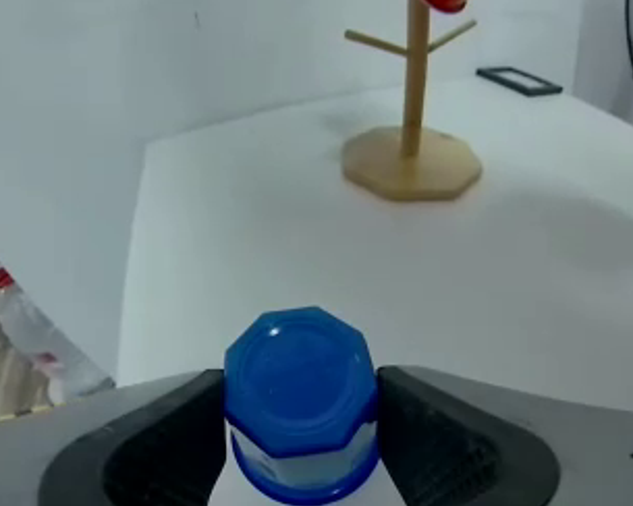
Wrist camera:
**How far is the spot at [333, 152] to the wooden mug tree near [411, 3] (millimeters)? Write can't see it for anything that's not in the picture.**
~195mm

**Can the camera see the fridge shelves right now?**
no

